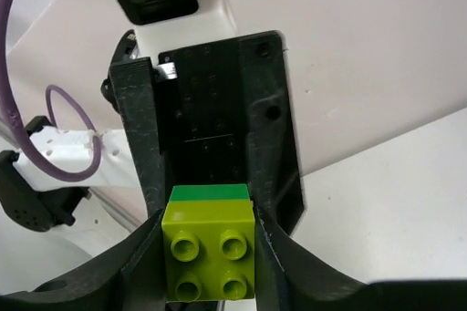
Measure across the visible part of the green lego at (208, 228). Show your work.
Actual span ≈ 4.5 cm
Endpoints: (207, 186), (210, 300)
Apparent span = √((210 - 207)² + (300 - 186)²) = 114 px
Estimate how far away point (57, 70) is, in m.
0.686
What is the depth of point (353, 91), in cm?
63.0
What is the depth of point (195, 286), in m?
0.125
